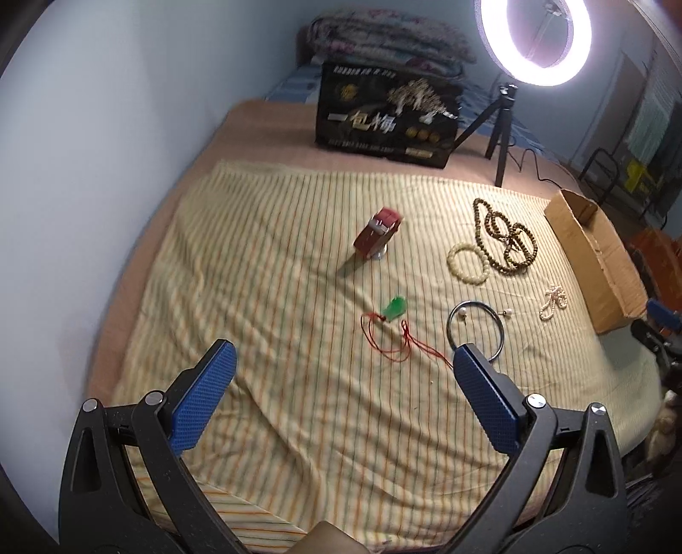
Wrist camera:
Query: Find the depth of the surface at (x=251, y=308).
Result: 235mm
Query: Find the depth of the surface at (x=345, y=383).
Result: 205mm
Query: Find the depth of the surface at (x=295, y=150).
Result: 398mm
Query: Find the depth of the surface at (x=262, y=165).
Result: 360mm
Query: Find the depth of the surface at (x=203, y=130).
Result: 390mm
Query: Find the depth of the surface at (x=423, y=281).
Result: 270mm
